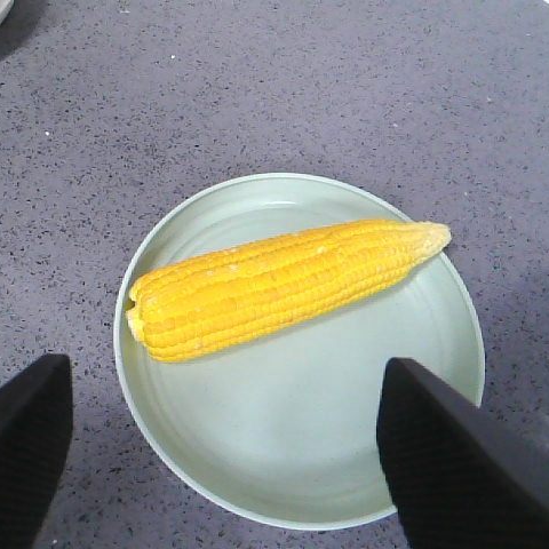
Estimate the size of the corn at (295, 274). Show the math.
Actual span ≈ 17.8 cm
Opposite edges: (131, 327), (446, 226)
Span in pixels = sqrt((446 - 131)^2 + (327 - 226)^2) = 331 px
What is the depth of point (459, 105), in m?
0.415
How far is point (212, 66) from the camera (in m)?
0.413
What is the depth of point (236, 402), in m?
0.291
